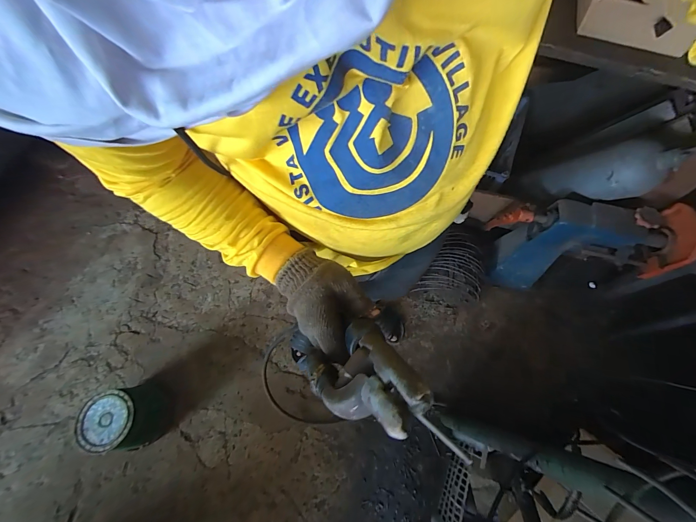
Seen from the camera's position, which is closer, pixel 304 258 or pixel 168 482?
pixel 304 258

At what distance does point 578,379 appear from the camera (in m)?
1.042

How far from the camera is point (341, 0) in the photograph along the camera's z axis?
0.372ft

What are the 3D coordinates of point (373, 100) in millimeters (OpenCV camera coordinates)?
(18, -111, 211)

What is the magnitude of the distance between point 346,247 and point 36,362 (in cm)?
128.1

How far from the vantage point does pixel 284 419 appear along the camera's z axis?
1026 millimetres

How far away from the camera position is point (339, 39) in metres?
0.120

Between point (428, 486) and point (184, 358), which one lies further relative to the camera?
point (184, 358)

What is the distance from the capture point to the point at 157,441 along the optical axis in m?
0.968

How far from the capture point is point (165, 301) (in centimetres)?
116.5

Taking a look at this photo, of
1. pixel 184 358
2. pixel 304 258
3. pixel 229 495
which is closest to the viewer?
pixel 304 258

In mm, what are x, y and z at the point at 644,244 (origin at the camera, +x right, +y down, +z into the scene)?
(880, -49, 899)

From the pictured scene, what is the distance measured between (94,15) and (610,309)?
4.868 ft

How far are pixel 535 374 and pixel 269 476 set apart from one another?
3.152 ft

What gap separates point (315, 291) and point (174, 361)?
1013 millimetres

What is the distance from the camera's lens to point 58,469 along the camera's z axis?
93.4 cm

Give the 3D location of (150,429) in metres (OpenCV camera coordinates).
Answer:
(-0.598, 0.509, 0.918)

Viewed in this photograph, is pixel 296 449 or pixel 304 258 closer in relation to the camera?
pixel 304 258

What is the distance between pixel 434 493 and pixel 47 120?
121.5 centimetres

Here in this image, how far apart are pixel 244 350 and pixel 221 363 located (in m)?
0.093

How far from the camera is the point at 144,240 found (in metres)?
1.291

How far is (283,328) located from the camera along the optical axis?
114.0cm

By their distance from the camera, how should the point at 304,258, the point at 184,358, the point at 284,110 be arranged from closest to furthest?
the point at 284,110, the point at 304,258, the point at 184,358
